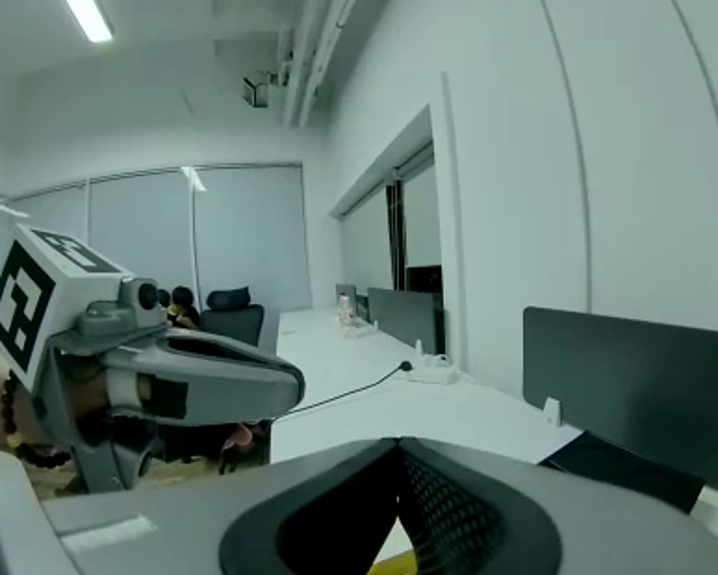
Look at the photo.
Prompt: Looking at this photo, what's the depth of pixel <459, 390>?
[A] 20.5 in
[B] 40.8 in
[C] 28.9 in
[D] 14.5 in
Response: C

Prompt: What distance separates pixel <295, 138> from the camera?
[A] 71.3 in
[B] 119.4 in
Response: B

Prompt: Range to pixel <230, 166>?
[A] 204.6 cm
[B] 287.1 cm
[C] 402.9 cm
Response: B

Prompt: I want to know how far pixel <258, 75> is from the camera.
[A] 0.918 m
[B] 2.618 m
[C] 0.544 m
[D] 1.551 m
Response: B

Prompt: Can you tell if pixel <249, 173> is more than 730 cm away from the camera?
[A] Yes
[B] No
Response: B

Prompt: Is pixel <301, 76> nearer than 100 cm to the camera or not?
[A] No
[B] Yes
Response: A

